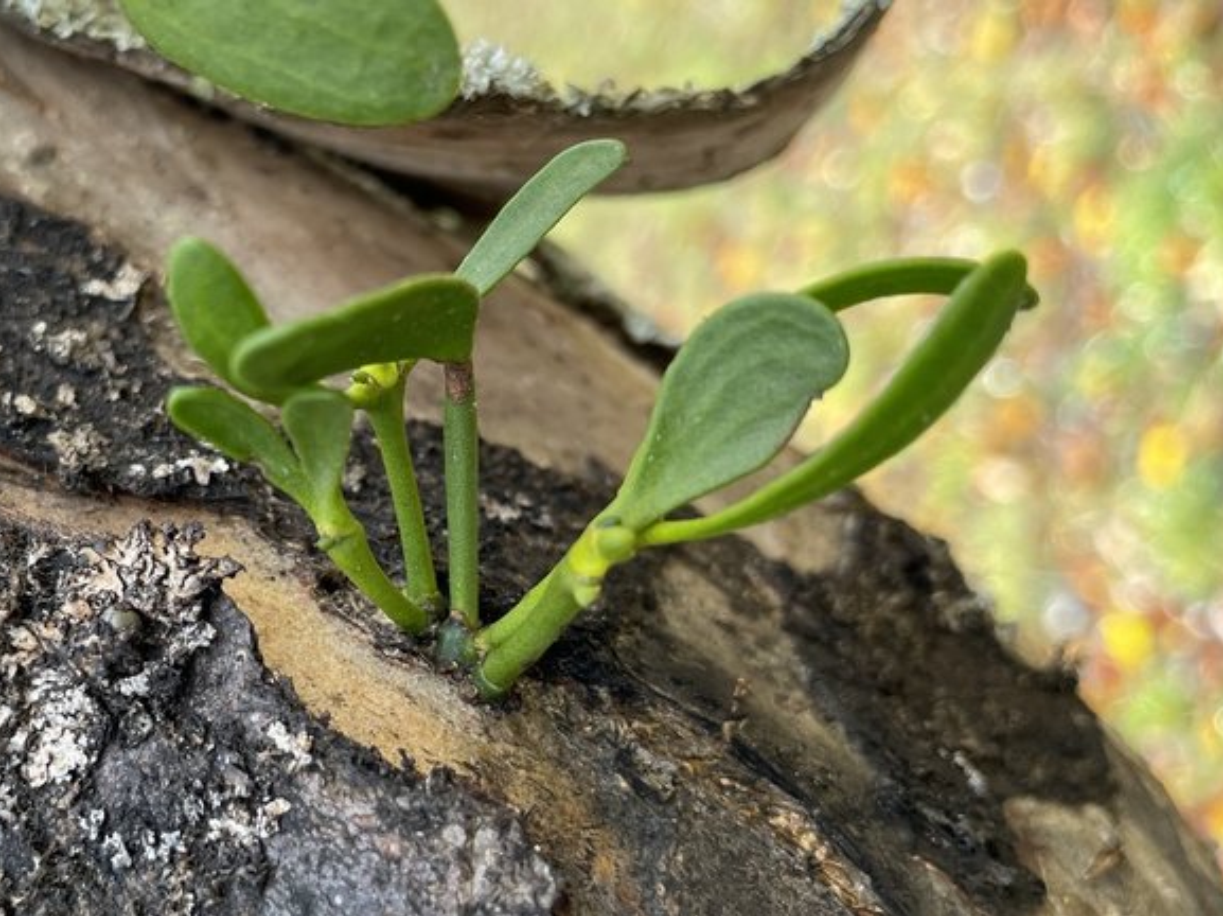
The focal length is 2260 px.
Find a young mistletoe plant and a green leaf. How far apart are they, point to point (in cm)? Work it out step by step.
Young mistletoe plant: pixel (664, 471), depth ~ 17.1 cm
Green leaf: pixel (891, 406), depth ~ 15.1 cm
Difference in the image plane ~ 1.3 cm
Depth difference = 17.1 - 15.1 = 2.0 cm
Straight-line distance = sqrt(difference in the image plane**2 + depth difference**2) = sqrt(1.3**2 + 2.0**2) = 2.4 cm
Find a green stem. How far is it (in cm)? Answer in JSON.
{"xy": [463, 492], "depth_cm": 18.9}
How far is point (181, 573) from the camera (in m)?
0.194
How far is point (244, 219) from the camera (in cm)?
24.9
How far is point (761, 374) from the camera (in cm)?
16.6
